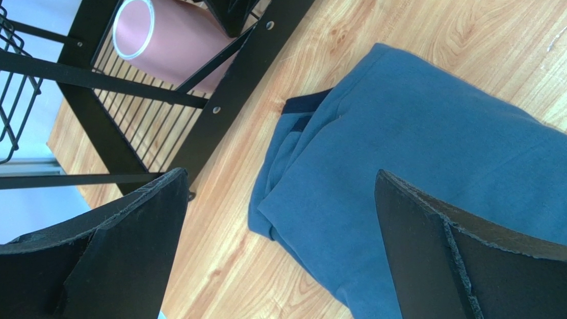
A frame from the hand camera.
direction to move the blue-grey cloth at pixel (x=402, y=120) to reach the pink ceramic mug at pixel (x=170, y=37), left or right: left
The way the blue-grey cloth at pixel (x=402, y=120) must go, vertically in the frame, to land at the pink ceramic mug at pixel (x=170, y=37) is up.
